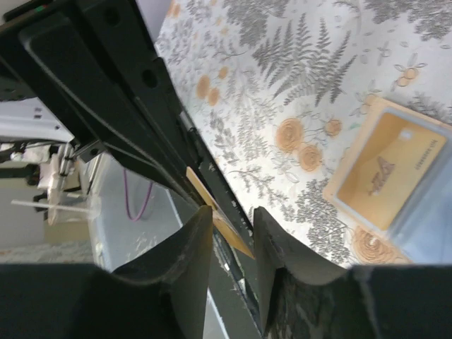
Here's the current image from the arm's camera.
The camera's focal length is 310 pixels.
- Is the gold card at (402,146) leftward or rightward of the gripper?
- Right
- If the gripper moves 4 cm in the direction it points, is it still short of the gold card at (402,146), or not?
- Yes
